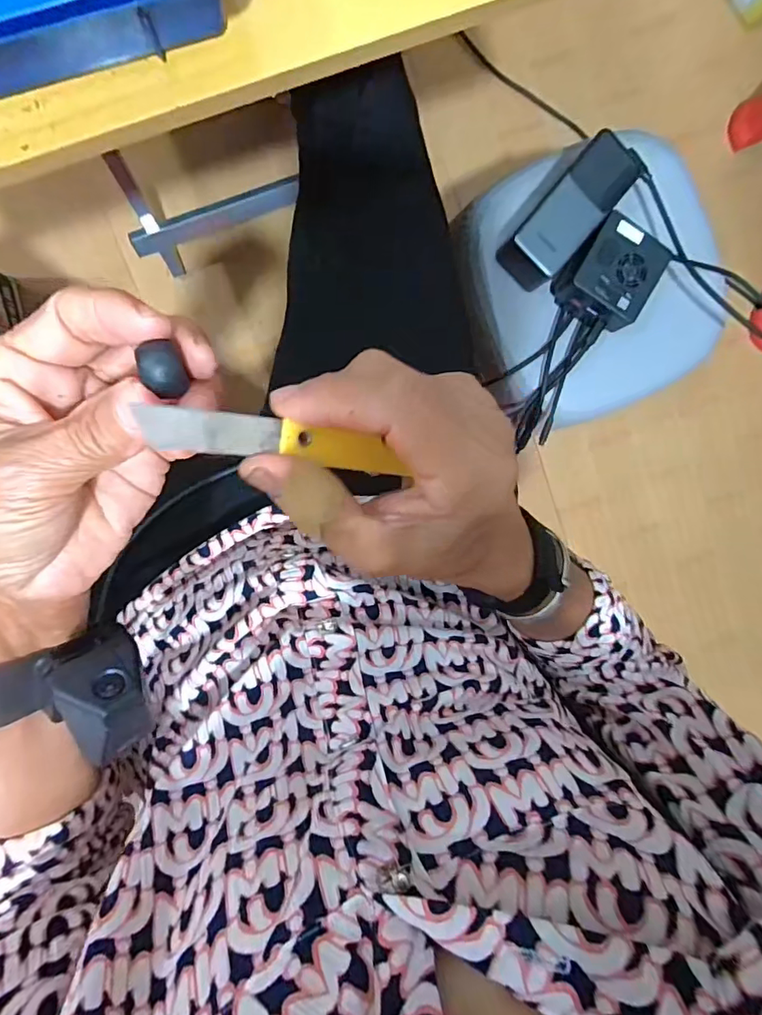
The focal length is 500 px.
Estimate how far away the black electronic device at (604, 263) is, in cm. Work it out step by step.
Edge pixels: (626, 218), (560, 308)
Real span ~ 10.7 cm
Apparent span = sqrt((626 - 560)**2 + (308 - 218)**2) = 112 px
Depth = focal length * real span / apparent span = 500 * 10.7 / 112 = 47.8 cm
